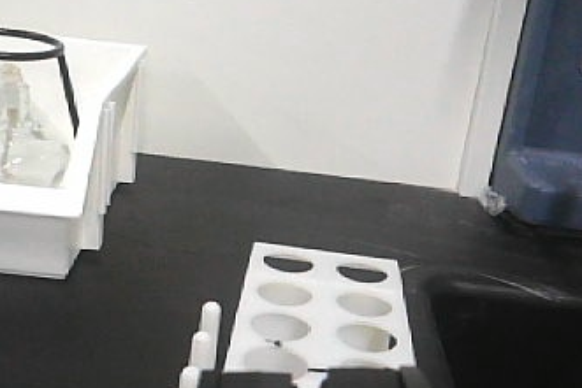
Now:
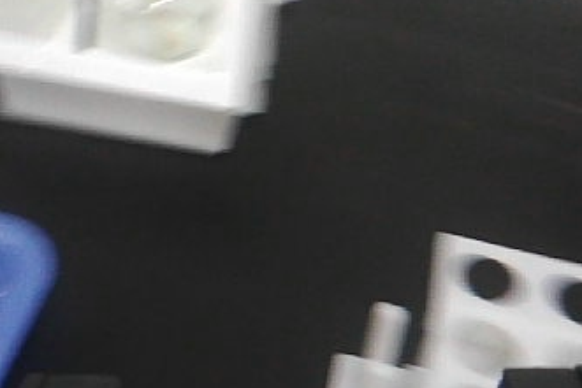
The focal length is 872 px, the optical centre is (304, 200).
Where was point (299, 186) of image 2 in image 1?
[137, 295]
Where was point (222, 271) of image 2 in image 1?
[64, 350]
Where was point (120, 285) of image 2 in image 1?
out of view
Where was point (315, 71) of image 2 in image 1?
[152, 225]
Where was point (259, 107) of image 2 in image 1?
[95, 243]
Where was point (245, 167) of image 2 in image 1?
[82, 289]
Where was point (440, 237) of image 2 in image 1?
hidden
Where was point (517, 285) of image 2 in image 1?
[306, 269]
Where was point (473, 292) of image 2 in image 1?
[270, 272]
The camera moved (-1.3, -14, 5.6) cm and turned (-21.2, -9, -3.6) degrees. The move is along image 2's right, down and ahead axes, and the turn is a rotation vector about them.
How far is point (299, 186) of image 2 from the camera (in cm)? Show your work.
Same point in image 1: (137, 295)
Lens distortion: small
With the camera's turn undone = (137, 295) rotated by (21.2, 9, 3.6) degrees = (279, -39)
Disparity in y = -39 - 186 = -225 px
Pixels from centre = -39 - 200 = -239 px
Depth = (focal length · move down - pixels from centre · move ahead) / disparity = (872 · (-14) - (-239) · 5.6) / (-225) = (-12208 - (-1338.4)) / (-225) = -10869.6 / (-225) = 48.3 cm
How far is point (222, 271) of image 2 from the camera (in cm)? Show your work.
Same point in image 1: (64, 350)
Lens distortion: small
With the camera's turn undone = (64, 350) rotated by (21.2, 9, 3.6) degrees = (208, 13)
Disparity in y = 13 - 271 = -258 px
Pixels from centre = 13 - 200 = -187 px
Depth = (focal length · move down - pixels from centre · move ahead) / disparity = (872 · (-14) - (-187) · 5.6) / (-258) = (-12208 - (-1047.2)) / (-258) = -11160.8 / (-258) = 43.3 cm
